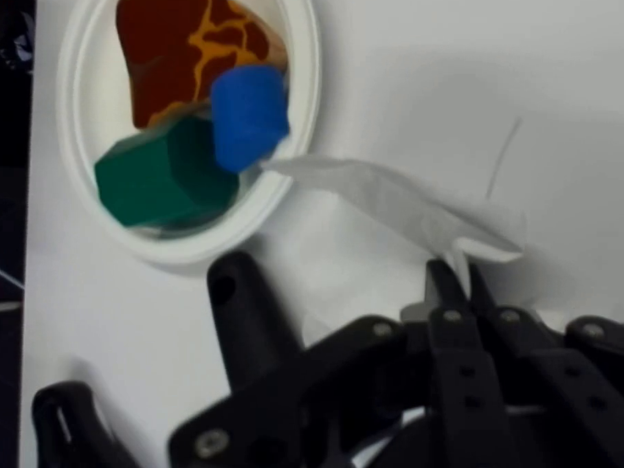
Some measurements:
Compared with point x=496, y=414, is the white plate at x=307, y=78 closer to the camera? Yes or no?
No.
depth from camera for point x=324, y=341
About 115 millimeters.
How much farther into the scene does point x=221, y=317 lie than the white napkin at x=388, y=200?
About 40 millimeters.
